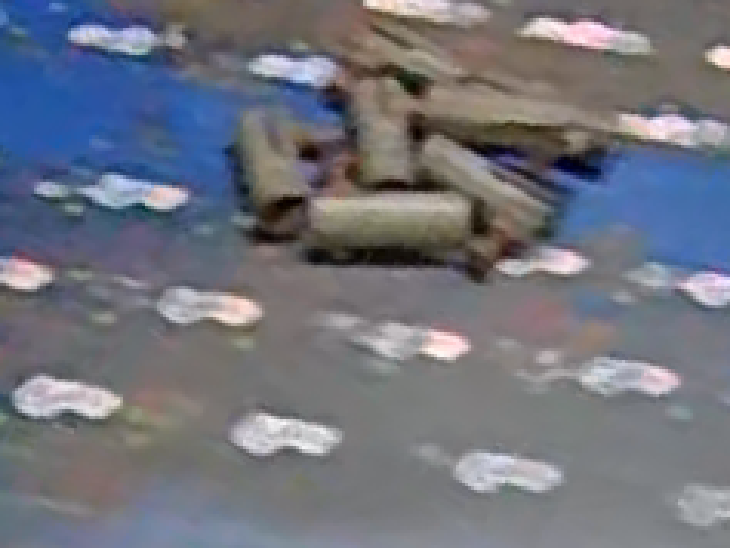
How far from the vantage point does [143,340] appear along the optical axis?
2.276 feet

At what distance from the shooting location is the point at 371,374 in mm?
692

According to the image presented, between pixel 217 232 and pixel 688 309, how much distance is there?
17.7 centimetres

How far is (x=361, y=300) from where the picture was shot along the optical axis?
0.714 m

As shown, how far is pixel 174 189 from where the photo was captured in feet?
2.461

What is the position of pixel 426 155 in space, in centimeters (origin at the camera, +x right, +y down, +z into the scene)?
(2.3, -4.5, 75.0)

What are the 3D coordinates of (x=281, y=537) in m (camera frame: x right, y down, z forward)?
(-0.027, 0.086, 0.644)

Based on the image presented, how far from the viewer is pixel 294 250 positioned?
72.9 centimetres

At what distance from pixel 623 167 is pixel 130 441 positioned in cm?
22.6

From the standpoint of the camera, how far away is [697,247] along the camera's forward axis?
2.432 feet

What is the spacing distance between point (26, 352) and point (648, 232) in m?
0.235

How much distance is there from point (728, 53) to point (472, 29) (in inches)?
4.25

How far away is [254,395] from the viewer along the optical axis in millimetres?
682

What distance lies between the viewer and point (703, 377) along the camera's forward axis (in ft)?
2.303

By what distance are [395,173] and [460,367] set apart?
0.090 metres

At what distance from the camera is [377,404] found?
682mm

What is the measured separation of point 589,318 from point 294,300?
4.24 inches

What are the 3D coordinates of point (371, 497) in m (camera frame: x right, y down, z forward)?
(0.002, 0.075, 0.658)
